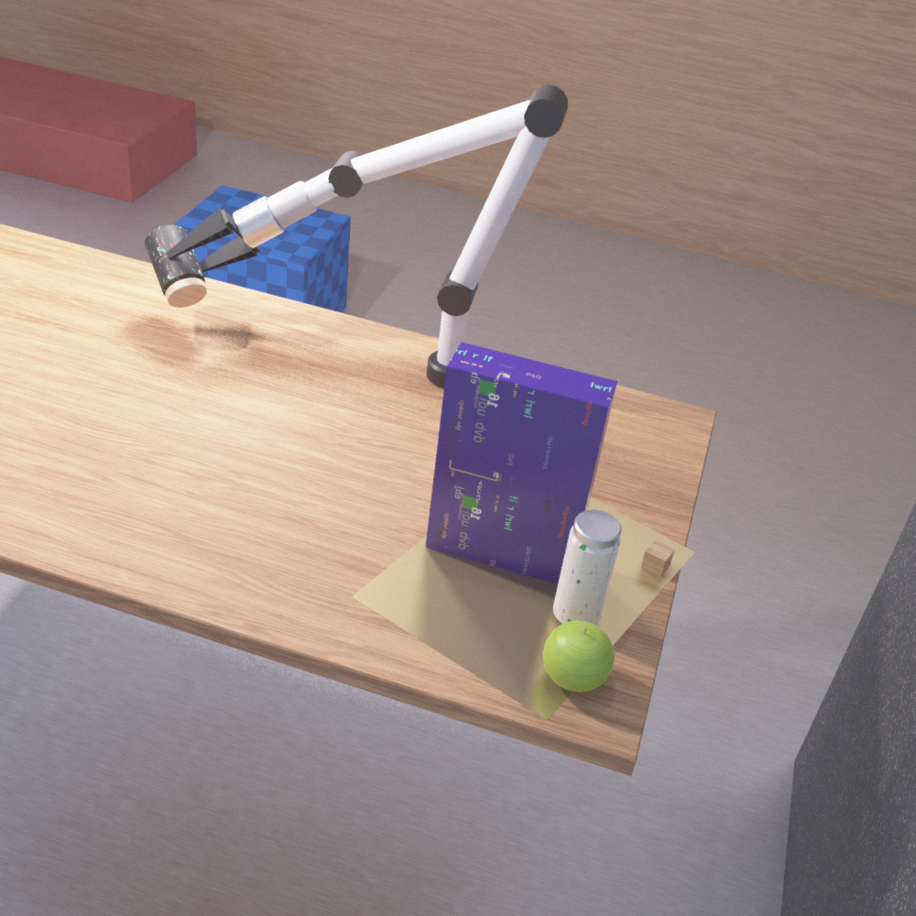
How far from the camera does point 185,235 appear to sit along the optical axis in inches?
69.08

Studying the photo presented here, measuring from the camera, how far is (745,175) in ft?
12.09

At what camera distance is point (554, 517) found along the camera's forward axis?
137.2 centimetres

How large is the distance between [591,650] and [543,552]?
0.615 ft

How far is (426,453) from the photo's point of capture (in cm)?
162.1

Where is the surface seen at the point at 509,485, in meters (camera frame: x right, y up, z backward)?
(0.063, -0.034, -1.364)

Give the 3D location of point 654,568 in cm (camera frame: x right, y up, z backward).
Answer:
(25.7, -14.4, -146.4)

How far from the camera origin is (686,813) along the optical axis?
6.795ft

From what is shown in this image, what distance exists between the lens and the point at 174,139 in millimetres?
3888

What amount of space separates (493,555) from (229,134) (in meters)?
3.26

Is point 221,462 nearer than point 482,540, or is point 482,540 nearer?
point 482,540

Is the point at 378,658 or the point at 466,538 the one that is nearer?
the point at 378,658

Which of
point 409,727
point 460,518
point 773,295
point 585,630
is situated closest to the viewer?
point 585,630

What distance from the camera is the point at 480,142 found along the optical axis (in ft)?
5.09

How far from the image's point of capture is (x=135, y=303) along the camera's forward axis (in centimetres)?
185.5

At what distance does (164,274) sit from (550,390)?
2.435ft

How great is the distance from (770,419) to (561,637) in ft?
6.63
